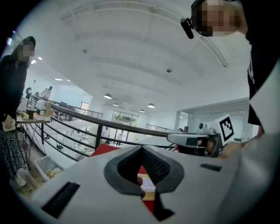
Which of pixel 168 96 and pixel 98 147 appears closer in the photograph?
pixel 98 147

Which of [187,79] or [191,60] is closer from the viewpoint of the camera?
[191,60]

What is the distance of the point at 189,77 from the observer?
104.25 inches

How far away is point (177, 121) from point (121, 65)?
15.514 ft

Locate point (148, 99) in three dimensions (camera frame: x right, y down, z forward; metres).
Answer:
(0.702, -1.201, 6.056)

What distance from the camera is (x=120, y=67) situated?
3124 millimetres

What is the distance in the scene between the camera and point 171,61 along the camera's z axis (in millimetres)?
2178

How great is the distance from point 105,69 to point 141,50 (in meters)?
2.43

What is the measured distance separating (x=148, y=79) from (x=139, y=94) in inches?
76.49

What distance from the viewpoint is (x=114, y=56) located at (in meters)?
2.43

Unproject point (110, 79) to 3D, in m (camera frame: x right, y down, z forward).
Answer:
(-2.016, -2.191, 4.025)

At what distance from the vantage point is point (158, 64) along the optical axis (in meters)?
2.57

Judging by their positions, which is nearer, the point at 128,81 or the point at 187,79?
the point at 187,79

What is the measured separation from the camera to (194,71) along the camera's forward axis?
217.1cm

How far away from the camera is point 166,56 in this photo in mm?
2036

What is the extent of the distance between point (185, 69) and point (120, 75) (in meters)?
3.60

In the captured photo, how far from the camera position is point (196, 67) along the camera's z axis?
1.94 meters

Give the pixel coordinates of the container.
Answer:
(148, 195)
